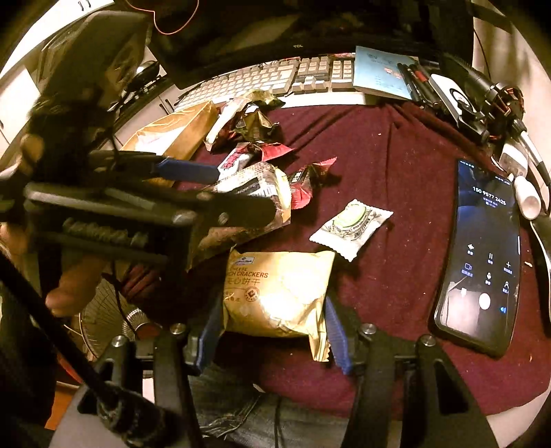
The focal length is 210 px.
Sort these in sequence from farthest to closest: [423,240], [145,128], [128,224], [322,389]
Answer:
[145,128] > [423,240] > [322,389] > [128,224]

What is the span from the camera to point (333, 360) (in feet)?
0.322

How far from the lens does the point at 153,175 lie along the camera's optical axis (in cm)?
14.5

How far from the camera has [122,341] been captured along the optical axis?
0.061 meters

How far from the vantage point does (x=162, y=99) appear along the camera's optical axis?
967 mm

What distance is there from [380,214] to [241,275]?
0.095 metres

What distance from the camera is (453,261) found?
97 millimetres

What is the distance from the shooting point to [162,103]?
980 mm

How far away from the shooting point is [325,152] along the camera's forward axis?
19.4 cm

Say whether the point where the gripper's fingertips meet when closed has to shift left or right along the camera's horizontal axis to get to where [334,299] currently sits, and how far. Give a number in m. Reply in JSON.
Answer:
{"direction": "right", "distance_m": 0.029}

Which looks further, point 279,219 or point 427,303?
point 279,219

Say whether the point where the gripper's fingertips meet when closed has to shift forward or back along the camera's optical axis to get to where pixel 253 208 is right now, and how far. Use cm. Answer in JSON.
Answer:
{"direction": "back", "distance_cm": 1.9}

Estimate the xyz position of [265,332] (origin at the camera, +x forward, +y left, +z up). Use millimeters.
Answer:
(99, 4, -50)

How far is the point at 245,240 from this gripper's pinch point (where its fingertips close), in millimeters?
45

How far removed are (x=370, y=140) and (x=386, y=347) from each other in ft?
0.638

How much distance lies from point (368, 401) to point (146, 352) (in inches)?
3.15

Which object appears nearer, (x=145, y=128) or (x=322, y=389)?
(x=322, y=389)

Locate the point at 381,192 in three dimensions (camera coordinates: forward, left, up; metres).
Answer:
(0.149, -0.084, 0.032)

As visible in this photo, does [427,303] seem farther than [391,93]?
No

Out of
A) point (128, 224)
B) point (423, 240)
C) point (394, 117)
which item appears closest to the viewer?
point (128, 224)

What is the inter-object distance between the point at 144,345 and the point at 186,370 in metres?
0.024

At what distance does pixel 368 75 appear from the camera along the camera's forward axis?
21.4 cm

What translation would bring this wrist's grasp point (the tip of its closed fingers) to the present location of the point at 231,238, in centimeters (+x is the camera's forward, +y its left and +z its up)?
(1.8, 3.1, 3.3)

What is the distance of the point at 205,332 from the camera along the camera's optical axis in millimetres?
75

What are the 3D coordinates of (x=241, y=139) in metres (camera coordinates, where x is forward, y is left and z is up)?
(0.258, 0.042, 0.123)

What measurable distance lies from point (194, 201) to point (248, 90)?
33.3 centimetres

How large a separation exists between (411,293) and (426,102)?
0.231 m
